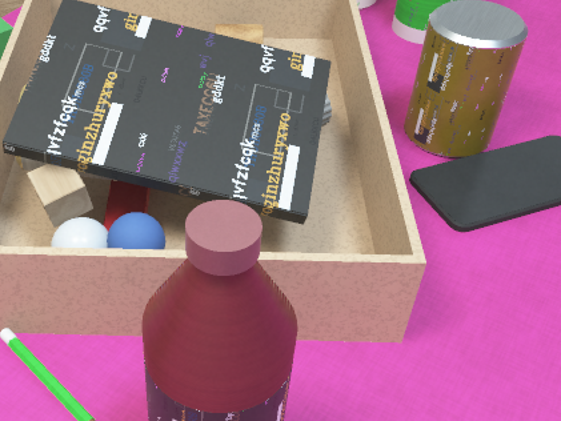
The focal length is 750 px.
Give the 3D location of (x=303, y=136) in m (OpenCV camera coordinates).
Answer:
(0.015, -0.052, 0.538)

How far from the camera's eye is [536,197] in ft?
2.025

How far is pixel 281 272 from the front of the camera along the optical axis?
1.492ft

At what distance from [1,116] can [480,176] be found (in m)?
0.385

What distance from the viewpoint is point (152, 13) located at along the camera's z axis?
2.501ft

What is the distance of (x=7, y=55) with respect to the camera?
0.598 m

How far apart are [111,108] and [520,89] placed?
0.417 m

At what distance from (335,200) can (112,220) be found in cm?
17.7

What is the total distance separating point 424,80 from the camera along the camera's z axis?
0.632 m

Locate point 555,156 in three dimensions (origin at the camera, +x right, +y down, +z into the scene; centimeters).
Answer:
(22.6, -4.4, 66.0)

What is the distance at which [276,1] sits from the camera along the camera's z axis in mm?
764

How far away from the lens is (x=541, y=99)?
0.741 metres

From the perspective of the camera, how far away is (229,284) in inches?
11.65

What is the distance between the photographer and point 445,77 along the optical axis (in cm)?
61.4

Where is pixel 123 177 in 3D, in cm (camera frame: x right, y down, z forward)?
(-10.5, -2.2, 49.6)
